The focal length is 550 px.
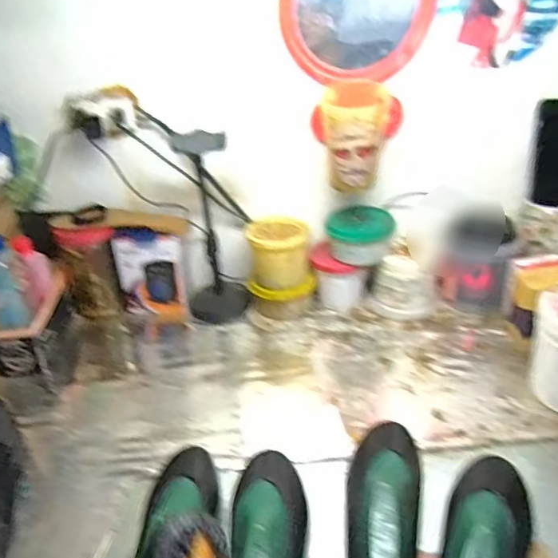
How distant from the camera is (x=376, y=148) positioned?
811 millimetres

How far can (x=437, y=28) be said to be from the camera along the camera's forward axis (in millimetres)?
822

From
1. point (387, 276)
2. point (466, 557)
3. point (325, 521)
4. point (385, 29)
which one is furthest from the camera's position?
point (387, 276)

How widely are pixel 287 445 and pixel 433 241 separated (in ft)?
1.384

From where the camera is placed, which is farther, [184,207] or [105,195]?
[105,195]

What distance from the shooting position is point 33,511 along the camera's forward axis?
65.7cm

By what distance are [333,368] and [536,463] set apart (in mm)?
299

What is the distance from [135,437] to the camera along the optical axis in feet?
2.400

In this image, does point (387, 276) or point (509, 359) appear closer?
point (509, 359)

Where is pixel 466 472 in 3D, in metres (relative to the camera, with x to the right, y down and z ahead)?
(0.204, 0.212, 0.597)

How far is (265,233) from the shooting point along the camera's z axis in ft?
2.997

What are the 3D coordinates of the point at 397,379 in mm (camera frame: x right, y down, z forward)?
(172, 147, 799)

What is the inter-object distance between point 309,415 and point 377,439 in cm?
13.5

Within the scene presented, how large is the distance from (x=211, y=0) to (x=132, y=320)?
0.592 meters

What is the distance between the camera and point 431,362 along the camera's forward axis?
820 millimetres

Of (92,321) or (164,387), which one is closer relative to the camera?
(164,387)

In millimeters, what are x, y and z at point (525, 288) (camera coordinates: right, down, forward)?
(367, 15, 830)

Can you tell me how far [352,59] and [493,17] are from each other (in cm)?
20.6

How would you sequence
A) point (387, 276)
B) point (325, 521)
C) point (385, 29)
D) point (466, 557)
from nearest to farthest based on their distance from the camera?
point (466, 557), point (325, 521), point (385, 29), point (387, 276)

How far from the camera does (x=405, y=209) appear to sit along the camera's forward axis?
0.929m

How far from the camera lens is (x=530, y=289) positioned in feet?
2.692

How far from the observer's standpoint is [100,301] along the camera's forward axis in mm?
1005

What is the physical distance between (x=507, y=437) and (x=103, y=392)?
60.0cm
